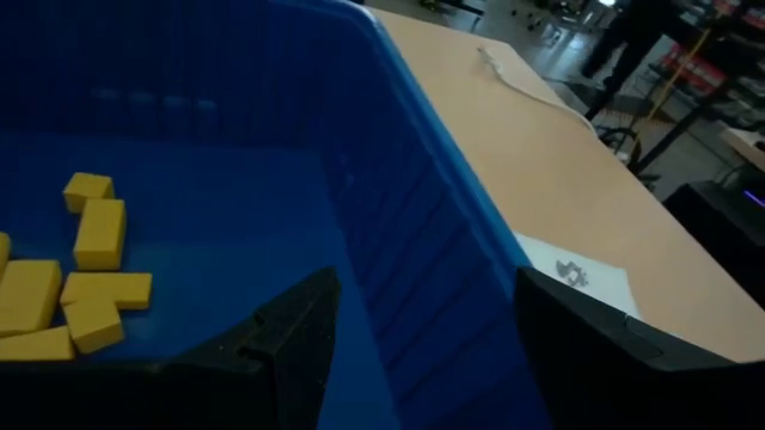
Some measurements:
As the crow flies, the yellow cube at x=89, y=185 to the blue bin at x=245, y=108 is 0.171 metres.
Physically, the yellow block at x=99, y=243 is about 0.068 metres in length.
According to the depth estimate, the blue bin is 0.438 metres from the camera.
